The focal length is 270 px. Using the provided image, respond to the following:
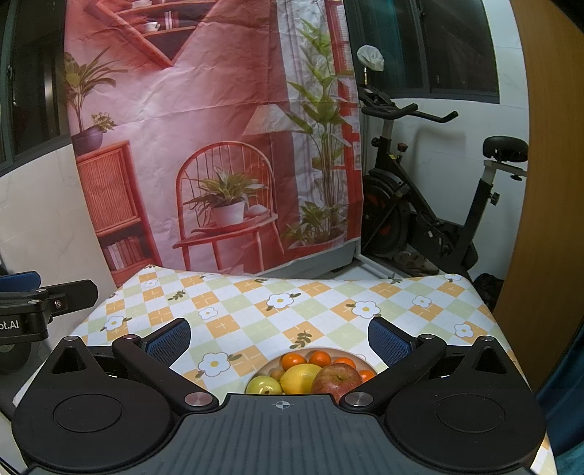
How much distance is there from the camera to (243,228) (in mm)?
1123

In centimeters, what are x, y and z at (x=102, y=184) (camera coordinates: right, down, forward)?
(-61.8, -24.6, 77.5)

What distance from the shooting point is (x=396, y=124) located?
140.0cm

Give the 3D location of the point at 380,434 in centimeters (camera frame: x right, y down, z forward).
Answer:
(2.1, 3.7, 4.4)

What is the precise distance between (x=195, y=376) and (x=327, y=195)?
105.5 centimetres

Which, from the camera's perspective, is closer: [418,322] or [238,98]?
[418,322]

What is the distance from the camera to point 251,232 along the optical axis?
1.148m

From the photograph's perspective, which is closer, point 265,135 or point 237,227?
point 265,135

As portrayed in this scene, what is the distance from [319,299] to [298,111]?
33.33 inches

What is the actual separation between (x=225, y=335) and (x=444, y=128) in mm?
1417

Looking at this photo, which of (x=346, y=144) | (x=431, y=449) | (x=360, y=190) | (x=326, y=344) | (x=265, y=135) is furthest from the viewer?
(x=360, y=190)

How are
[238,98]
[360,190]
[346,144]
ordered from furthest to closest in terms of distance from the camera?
[360,190] → [346,144] → [238,98]

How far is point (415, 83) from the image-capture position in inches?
49.85

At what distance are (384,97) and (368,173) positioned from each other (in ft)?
1.436

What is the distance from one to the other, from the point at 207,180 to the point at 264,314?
0.639m

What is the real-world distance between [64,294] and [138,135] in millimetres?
858

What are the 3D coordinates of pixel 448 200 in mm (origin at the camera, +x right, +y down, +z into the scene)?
(904, -297, 1242)

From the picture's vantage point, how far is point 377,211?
139.6 centimetres

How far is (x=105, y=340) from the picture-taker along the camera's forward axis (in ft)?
1.580

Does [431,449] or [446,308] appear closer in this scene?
[431,449]

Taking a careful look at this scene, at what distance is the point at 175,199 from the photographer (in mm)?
938

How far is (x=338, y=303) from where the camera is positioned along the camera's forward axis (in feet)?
1.778

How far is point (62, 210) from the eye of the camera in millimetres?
953
